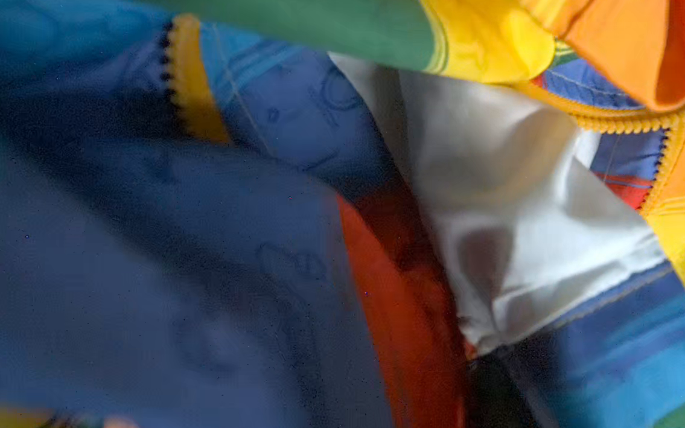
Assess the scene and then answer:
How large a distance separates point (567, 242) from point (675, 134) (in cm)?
7.5

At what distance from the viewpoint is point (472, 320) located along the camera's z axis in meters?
0.088

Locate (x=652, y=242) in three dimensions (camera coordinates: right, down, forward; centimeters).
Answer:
(6.6, 0.6, 7.7)

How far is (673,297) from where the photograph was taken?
0.075 meters

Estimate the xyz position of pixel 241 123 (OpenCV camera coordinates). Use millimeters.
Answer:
(-23, -20, 99)

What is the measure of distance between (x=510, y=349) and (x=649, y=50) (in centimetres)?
6.4

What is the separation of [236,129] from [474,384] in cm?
7.5

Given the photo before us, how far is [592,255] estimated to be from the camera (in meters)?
0.076

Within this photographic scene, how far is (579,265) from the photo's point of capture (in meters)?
0.077

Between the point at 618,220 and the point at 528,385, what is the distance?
37 millimetres

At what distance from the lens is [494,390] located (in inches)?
3.29

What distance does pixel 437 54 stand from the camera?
0.071 metres

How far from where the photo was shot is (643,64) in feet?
0.229

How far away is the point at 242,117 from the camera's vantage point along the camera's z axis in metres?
0.099

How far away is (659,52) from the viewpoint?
0.224 ft

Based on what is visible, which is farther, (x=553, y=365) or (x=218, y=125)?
(x=218, y=125)

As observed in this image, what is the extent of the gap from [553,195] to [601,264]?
0.016 m

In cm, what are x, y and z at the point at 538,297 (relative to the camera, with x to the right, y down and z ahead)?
(4.0, 1.6, 7.9)
